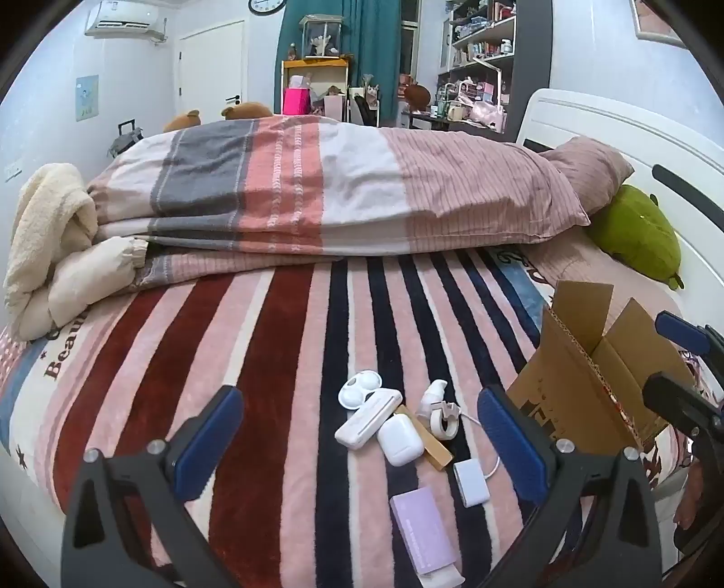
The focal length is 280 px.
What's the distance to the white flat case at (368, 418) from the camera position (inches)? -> Roughly 10.6 in.
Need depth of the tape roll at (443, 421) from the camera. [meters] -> Roughly 0.291 m.
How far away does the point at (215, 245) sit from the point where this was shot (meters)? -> Roughly 0.450 m.
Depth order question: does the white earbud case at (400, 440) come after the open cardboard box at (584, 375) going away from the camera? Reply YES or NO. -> YES.
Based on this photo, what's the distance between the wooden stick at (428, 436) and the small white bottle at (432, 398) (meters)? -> Roughly 0.048 m.
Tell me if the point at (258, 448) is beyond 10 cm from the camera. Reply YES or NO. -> YES.
